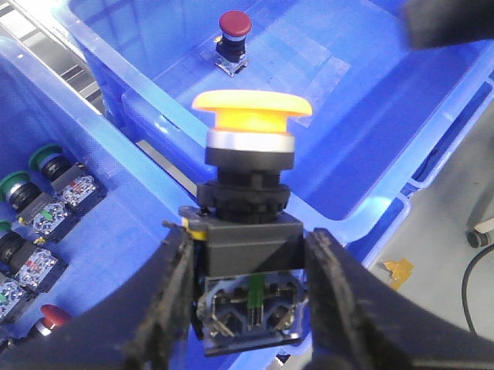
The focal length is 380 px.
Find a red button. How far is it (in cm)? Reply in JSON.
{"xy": [235, 23], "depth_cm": 44.9}
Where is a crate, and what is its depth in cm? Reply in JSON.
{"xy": [387, 99], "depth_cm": 51.0}
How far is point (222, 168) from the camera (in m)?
0.124
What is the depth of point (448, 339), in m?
0.069
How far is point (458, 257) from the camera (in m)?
1.238
